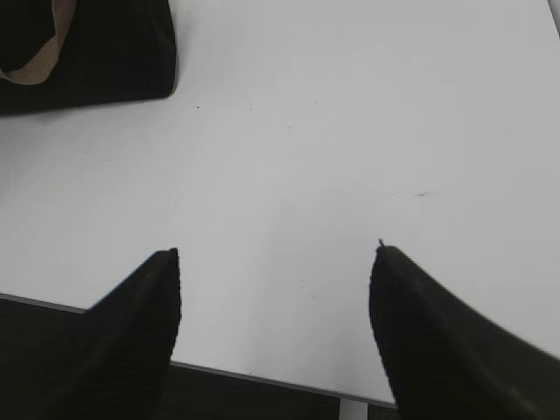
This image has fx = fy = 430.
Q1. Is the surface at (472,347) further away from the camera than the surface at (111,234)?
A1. no

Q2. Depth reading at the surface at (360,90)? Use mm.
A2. 459

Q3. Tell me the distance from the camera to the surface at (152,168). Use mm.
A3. 396

